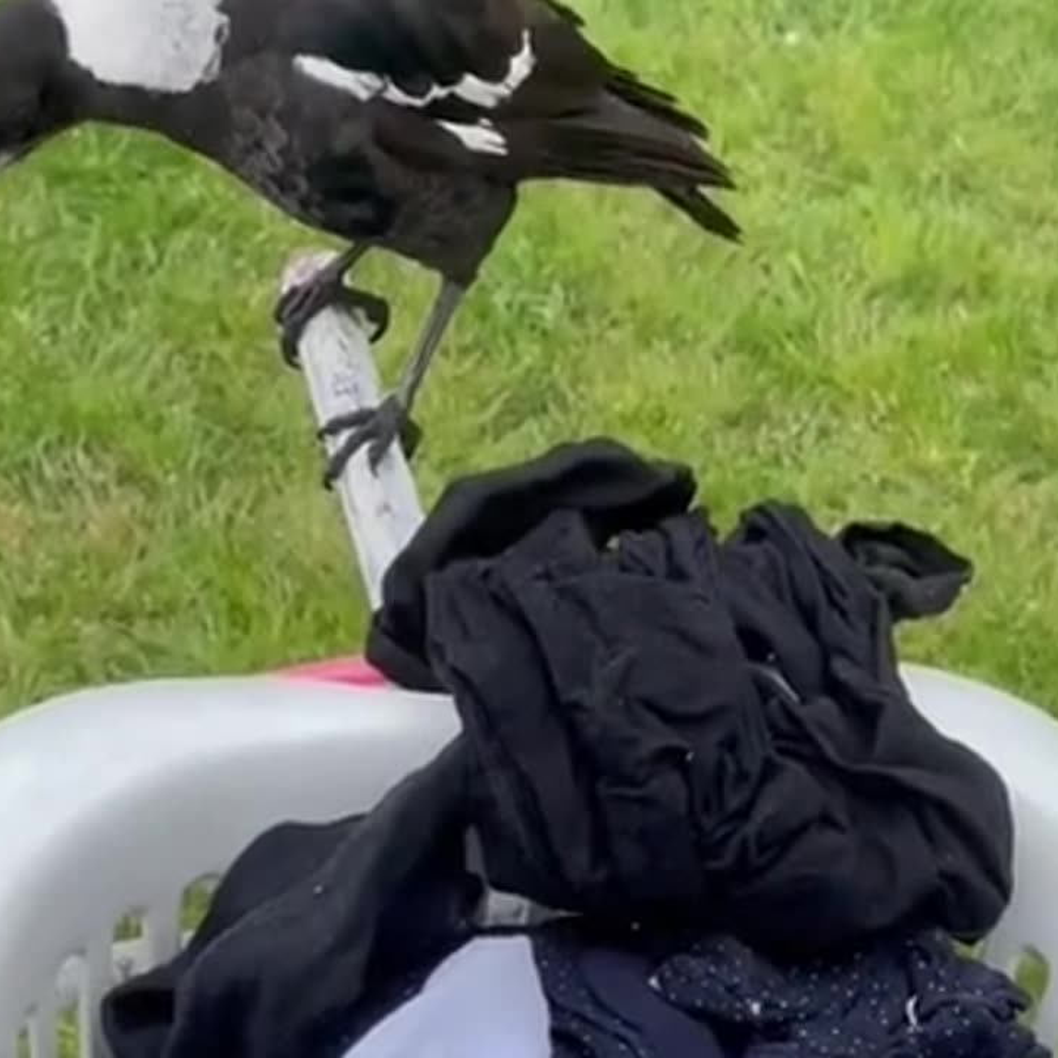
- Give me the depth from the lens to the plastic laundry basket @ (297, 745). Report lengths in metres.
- Close to 1.47 m.
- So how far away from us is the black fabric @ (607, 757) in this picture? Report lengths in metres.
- The depth is 1.34 m.
